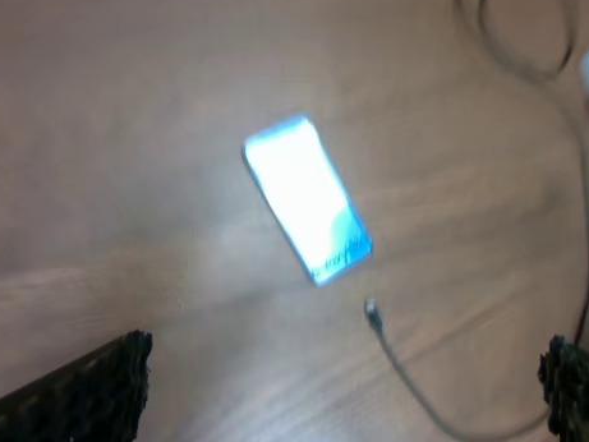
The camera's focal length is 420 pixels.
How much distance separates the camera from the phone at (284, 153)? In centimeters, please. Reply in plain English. From the viewpoint of this photo, the phone at (284, 153) is 40.7cm away.
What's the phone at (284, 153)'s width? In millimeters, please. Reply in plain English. Side to side, the width of the phone at (284, 153) is about 74mm.
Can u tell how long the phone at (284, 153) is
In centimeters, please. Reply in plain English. The physical length of the phone at (284, 153) comes to roughly 15.9cm.
